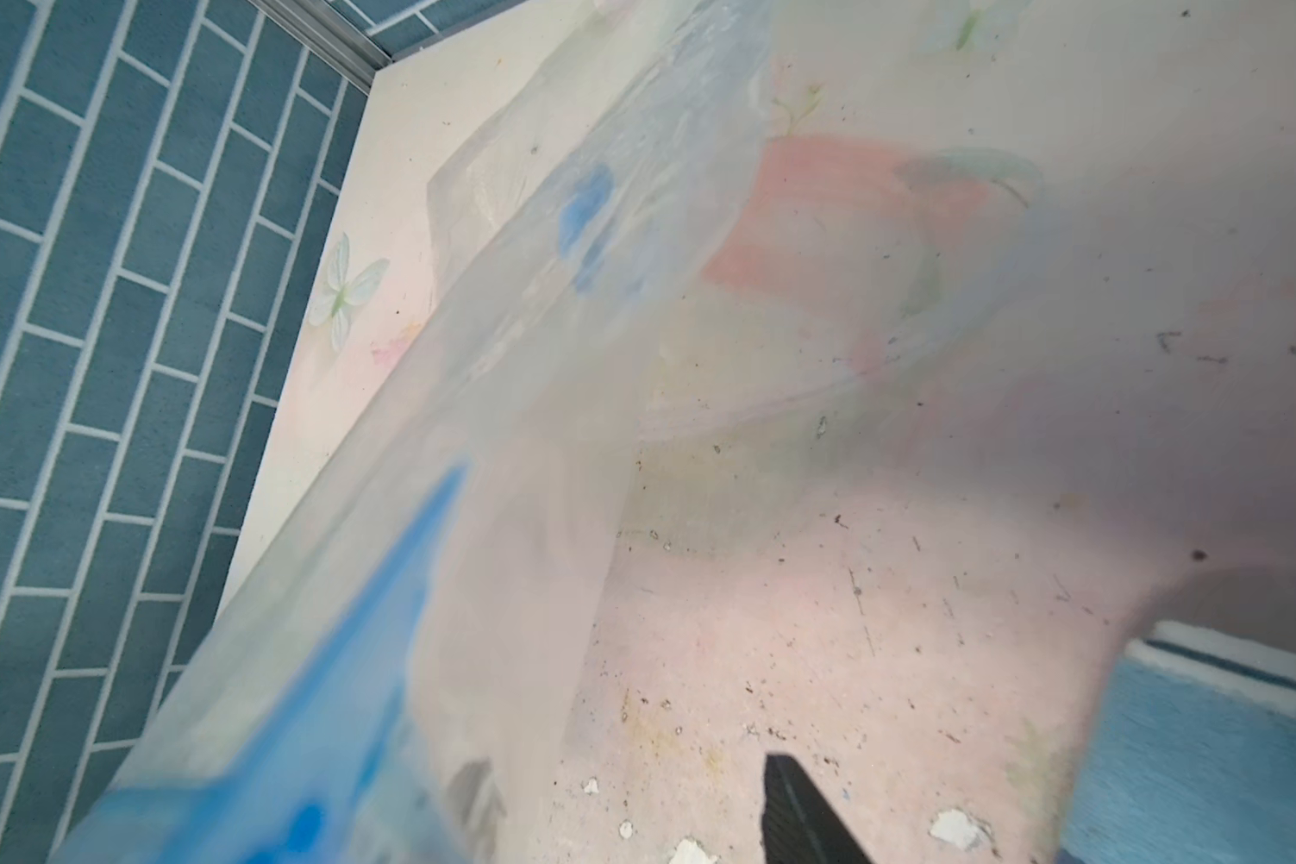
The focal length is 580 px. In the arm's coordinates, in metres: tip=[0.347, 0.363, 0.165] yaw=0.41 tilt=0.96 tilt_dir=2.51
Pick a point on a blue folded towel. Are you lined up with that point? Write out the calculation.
Blue folded towel: at (1256, 765)
Going straight down, the gripper lands at: (856, 719)
Error right in the image ≈ 0.097 m
Error up in the image ≈ -0.003 m
Image right, in the arm's axes = (cos(yaw), sin(yaw)) = (cos(0.41), sin(0.41)) = (0.917, 0.399)
Image up, in the arm's axes = (-sin(yaw), cos(yaw)) = (-0.399, 0.917)
Move = error right × image right + error up × image up = 0.097 × (0.917, 0.399) + (-0.003) × (-0.399, 0.917) = (0.090, 0.036) m
Goal = tip + move = (0.347, 0.363) + (0.090, 0.036) = (0.437, 0.399) m
Distance to move = √(0.090² + 0.036²) = 0.097 m
Lined up (within 0.02 m)? 0.097 ≥ 0.02, so no
